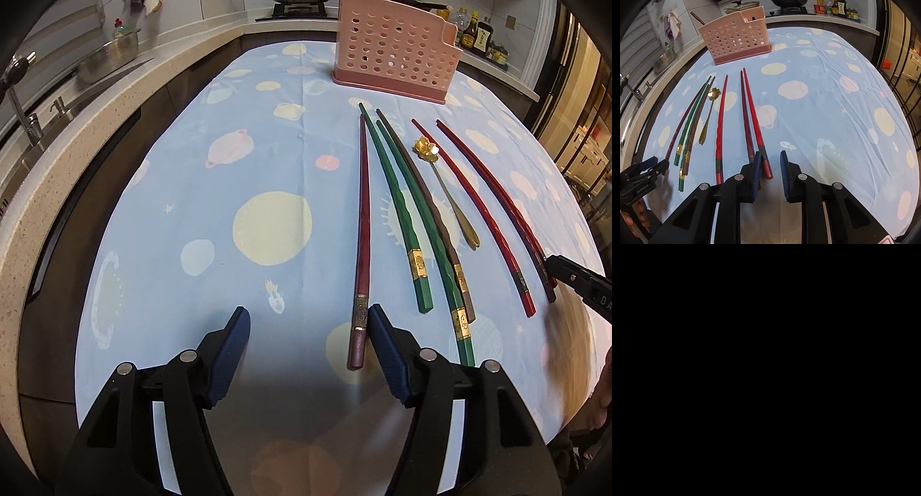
Give me the direct distance from the maroon chopstick at pixel (362, 229) to the spot at pixel (478, 212). [mm] Format: JSON

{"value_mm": 117}

Give me the direct distance from the blue planet-print tablecloth at pixel (229, 182) to the gold flower spoon at pixel (451, 198). [mm] Format: JSON

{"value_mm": 180}

Give me the direct distance from the spot at pixel (118, 345) to the spot at pixel (161, 333). [mm] Format: JSON

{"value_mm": 39}

Give me the direct distance from the spot at pixel (246, 187) to the spot at pixel (222, 337). [mm] Format: JSON

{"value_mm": 113}

Give me the direct distance from the spot at pixel (266, 82) to the spot at pixel (319, 126). [mm] Format: JSON

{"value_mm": 148}

